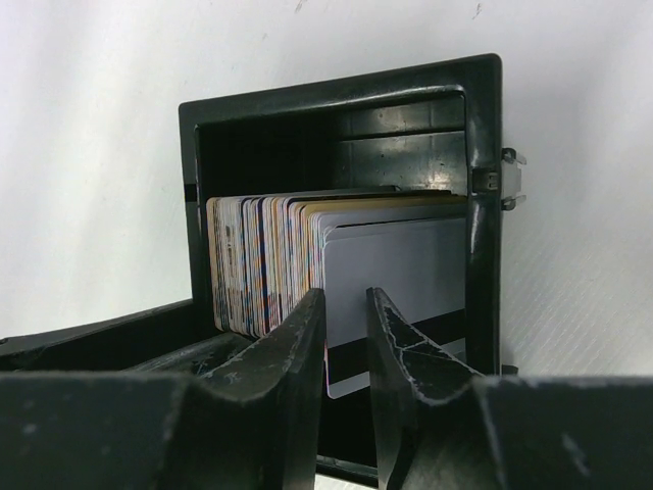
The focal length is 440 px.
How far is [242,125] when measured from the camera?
0.546 feet

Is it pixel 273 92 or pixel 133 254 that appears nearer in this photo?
pixel 273 92

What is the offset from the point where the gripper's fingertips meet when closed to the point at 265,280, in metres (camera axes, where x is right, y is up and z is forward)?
(-0.028, 0.004, 0.015)

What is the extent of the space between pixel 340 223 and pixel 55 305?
0.311 meters

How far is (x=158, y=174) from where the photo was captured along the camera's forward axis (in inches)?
11.44

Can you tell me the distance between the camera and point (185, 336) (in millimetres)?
185

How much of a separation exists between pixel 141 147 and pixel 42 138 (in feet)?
0.345

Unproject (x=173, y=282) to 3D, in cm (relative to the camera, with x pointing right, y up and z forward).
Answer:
(-10.0, -2.5, 29.6)

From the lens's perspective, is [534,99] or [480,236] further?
[534,99]

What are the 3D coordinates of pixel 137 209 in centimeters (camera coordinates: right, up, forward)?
(-12.7, 2.4, 30.3)

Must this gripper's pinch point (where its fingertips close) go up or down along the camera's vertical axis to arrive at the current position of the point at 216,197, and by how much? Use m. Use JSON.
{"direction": "up", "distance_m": 0.036}

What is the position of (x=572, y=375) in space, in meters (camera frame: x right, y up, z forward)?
(0.110, -0.058, 0.189)

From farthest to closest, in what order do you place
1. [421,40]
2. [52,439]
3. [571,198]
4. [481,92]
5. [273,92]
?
[421,40]
[571,198]
[273,92]
[481,92]
[52,439]

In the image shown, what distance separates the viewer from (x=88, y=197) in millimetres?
325

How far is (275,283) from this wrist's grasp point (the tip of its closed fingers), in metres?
0.028

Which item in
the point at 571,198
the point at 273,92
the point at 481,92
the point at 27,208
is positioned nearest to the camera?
the point at 481,92

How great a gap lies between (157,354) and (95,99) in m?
0.213

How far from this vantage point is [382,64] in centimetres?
21.2

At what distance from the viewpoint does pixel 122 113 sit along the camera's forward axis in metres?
0.299

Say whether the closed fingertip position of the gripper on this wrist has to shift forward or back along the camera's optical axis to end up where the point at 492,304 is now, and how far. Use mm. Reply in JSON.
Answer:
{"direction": "back", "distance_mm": 19}

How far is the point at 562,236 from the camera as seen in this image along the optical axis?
0.605ft

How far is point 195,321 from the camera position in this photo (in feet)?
0.606

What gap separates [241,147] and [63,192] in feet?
0.732

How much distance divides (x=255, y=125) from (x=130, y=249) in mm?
189

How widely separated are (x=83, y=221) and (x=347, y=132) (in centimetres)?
22.2

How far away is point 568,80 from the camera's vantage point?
0.176 meters
